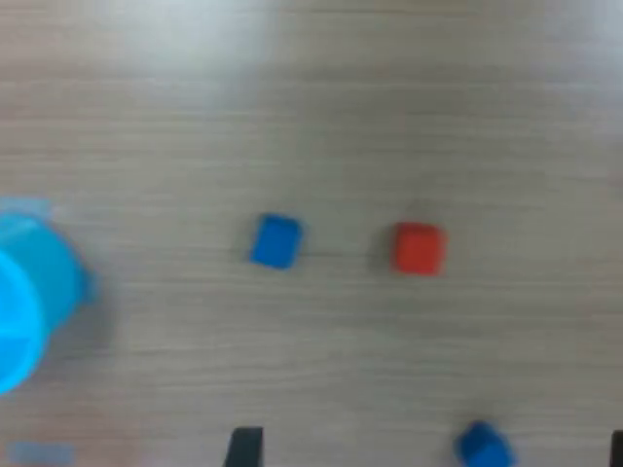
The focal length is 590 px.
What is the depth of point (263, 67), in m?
0.353
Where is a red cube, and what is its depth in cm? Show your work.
Location: (421, 242)
Edge pixels: (418, 274), (421, 223)
Span in pixels = √((421 - 418)² + (274 - 223)²) = 51 px
Real span ≈ 3.3 cm
Depth = focal length × real span / span in pixels = 590 × 3.3 / 51 = 38.2 cm
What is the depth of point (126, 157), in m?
0.369
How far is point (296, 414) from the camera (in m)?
0.415
